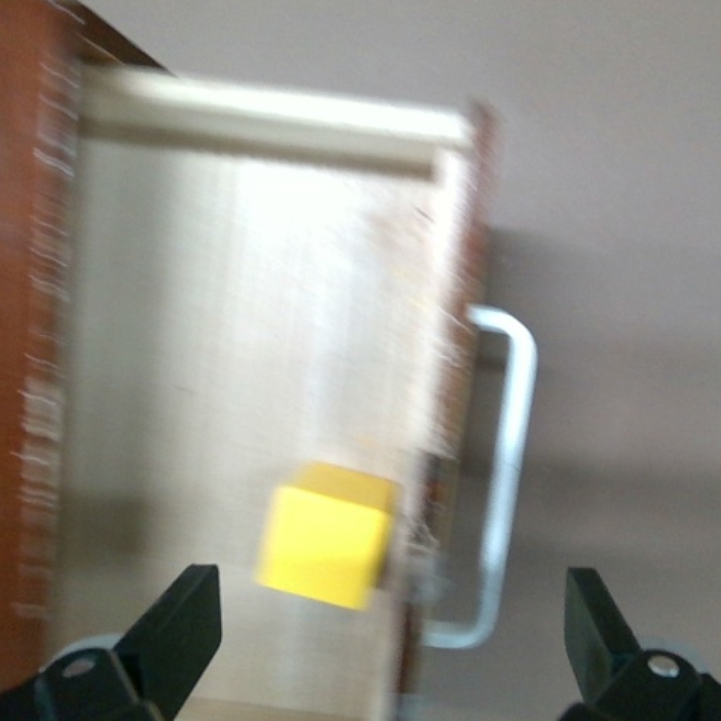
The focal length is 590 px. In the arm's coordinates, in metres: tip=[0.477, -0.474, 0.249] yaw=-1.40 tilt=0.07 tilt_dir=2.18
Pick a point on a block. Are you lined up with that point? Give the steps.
Block: pixel (326, 536)
Where the gripper would land: (422, 482)
Error right in the picture ≈ -0.042 m
Error up in the picture ≈ -0.022 m
Picture right, in the arm's axes = (cos(yaw), sin(yaw)) = (cos(-1.40), sin(-1.40)) = (0.170, -0.985)
Picture up, in the arm's axes = (-sin(yaw), cos(yaw)) = (0.985, 0.170)
Move = error right × picture right + error up × picture up = -0.042 × (0.170, -0.985) + (-0.022) × (0.985, 0.170) = (-0.029, 0.038) m
Goal = tip + move = (0.477, -0.474) + (-0.029, 0.038) = (0.448, -0.436) m
Length of the move = √((-0.029)² + 0.038²) = 0.048 m
Lined up (within 0.02 m)? 0.048 ≥ 0.02, so no
